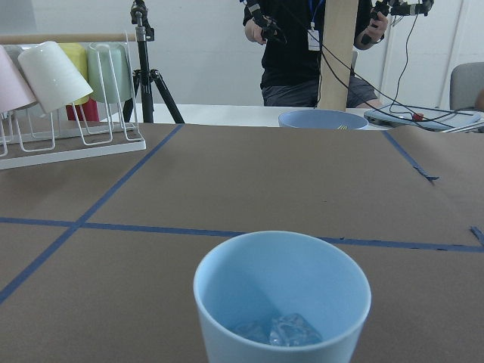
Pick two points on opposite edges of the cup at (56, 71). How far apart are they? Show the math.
Physical span ≈ 6.4 cm
Edge pixels: (30, 86), (72, 63)
Apparent span = √((72 − 30)² + (86 − 63)²) = 48 px
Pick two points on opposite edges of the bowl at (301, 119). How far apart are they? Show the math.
Physical span ≈ 19.6 cm
Edge pixels: (278, 117), (367, 120)
Apparent span = √((367 − 278)² + (120 − 117)²) = 89 px
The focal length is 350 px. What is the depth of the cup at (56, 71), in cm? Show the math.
Depth = focal length × physical span / apparent span = 350 × 6.4 / 48 = 46.7 cm
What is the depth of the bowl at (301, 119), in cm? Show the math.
Depth = focal length × physical span / apparent span = 350 × 19.6 / 89 = 77.1 cm
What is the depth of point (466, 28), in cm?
223.1
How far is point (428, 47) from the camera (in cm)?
230.0
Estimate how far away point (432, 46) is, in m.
2.30
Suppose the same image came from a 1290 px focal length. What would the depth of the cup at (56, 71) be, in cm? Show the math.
Depth = focal length × physical span / apparent span = 1290 × 6.4 / 48 = 172.0 cm
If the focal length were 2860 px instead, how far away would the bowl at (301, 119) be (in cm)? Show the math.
Depth = focal length × physical span / apparent span = 2860 × 19.6 / 89 = 629.8 cm
